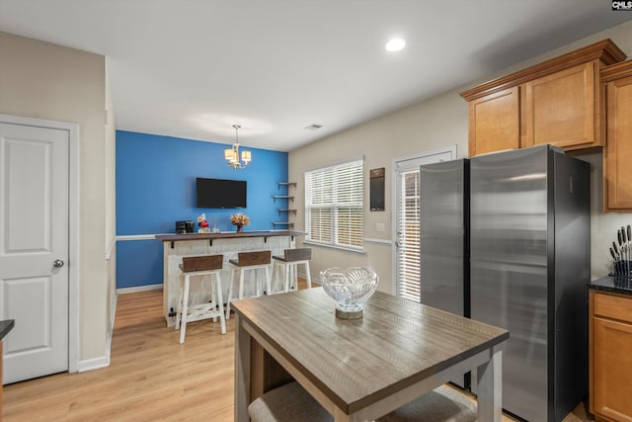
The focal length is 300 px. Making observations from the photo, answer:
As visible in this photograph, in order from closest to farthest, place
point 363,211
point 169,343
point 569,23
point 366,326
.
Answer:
point 366,326 < point 569,23 < point 169,343 < point 363,211

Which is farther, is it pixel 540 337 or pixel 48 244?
pixel 48 244

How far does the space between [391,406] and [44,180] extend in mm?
3081

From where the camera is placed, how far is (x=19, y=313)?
2.41 m

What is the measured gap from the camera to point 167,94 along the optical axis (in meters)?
3.56

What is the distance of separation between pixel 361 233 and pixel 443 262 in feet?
7.57

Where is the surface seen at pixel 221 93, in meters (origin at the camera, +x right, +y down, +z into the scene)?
(-1.12, -1.39, 3.53)

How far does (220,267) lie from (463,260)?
253cm

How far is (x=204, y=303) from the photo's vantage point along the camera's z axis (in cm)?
388

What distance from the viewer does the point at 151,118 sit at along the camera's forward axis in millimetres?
4422

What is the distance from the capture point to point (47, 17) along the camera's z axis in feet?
7.12

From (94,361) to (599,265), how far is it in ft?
14.0

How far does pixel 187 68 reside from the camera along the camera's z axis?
2.95 meters

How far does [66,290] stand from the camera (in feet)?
8.41

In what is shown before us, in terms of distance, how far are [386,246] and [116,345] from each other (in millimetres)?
3393

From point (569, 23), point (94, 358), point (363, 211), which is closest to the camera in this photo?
point (569, 23)

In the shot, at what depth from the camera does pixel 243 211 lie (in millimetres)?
6277

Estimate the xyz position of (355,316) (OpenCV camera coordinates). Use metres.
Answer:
(0.18, 0.48, 1.37)

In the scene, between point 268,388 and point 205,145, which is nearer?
point 268,388

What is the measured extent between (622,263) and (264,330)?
2.58 m

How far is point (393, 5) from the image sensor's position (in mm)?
2021

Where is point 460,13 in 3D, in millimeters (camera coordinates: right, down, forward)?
(1012, -1381, 2086)

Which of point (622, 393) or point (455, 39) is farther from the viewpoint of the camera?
point (455, 39)
